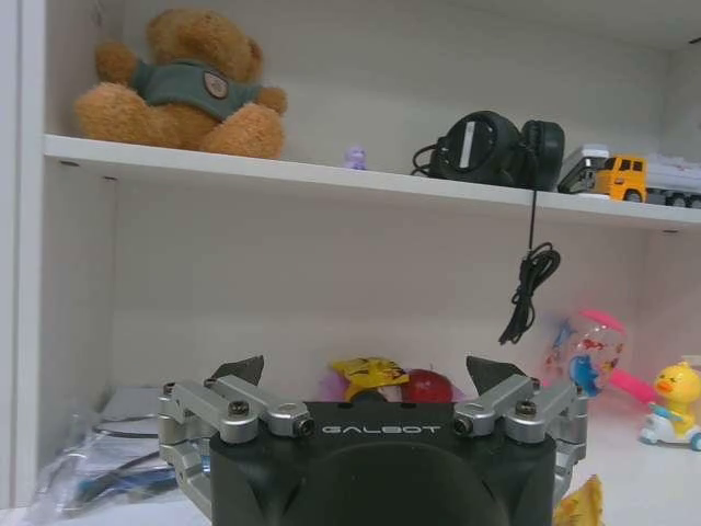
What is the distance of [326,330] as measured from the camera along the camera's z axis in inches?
27.54

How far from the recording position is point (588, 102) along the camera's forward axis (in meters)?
0.779

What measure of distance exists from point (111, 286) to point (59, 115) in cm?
27.6

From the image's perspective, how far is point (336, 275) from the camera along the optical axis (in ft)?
2.276

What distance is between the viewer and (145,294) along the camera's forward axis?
628 millimetres

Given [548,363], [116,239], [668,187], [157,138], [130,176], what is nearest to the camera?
[157,138]

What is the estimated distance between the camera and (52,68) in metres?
0.382

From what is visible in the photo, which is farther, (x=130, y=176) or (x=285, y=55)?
(x=285, y=55)

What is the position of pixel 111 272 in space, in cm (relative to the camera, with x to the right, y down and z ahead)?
(-33.4, 0.7, 60.4)

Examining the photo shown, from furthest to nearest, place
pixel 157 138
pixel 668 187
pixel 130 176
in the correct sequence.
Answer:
1. pixel 668 187
2. pixel 130 176
3. pixel 157 138

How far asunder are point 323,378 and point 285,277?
0.180m

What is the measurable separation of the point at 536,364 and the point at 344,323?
15.18 inches

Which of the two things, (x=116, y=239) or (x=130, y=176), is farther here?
(x=116, y=239)

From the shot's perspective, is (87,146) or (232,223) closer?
(87,146)

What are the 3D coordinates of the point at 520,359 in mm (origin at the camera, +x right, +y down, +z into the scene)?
(325, 173, 796)

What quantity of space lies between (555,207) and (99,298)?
0.585 meters

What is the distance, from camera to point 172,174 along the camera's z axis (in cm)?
45.8

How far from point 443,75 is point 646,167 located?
13.86 inches

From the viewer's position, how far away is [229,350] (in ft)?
2.182

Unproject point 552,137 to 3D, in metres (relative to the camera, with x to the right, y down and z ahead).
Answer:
(0.254, -0.160, 0.525)

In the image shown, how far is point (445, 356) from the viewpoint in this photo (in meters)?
0.758

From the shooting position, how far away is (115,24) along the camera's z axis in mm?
555

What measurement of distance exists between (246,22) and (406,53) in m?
0.252
